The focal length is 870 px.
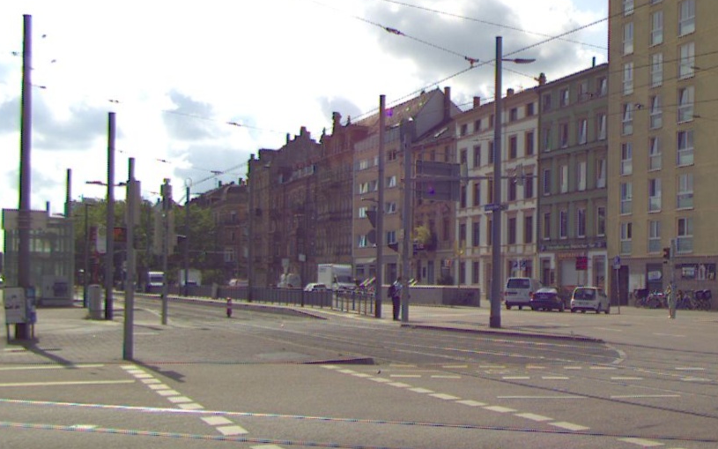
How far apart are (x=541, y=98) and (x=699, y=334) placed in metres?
48.4

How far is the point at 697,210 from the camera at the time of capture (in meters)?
53.3

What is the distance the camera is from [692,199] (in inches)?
2128

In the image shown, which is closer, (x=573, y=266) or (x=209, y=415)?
(x=209, y=415)

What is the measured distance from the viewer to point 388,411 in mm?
9817

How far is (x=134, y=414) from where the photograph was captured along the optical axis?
32.7ft

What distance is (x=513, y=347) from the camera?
20085mm

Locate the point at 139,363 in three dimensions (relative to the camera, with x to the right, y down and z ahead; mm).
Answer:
(-3664, 2285, 15288)

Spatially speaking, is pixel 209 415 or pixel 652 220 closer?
pixel 209 415

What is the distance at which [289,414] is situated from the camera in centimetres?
959

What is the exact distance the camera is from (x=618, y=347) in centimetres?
1990

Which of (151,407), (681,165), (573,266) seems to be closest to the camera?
(151,407)

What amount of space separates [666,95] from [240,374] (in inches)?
1953

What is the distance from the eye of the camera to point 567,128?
6783 centimetres

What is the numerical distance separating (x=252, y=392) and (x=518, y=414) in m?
3.92

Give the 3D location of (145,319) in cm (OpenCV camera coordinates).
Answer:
(-717, 316, 3091)

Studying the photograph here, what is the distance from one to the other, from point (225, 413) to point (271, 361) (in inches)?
242

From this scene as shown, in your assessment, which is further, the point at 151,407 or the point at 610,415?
the point at 151,407

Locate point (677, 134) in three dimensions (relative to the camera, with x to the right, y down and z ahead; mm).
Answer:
(20989, -5720, 55240)

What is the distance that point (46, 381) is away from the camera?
42.0ft

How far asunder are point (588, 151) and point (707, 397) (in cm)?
5510

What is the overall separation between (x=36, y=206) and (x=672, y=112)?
44098 millimetres

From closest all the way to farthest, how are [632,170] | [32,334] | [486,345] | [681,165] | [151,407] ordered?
[151,407]
[486,345]
[32,334]
[681,165]
[632,170]
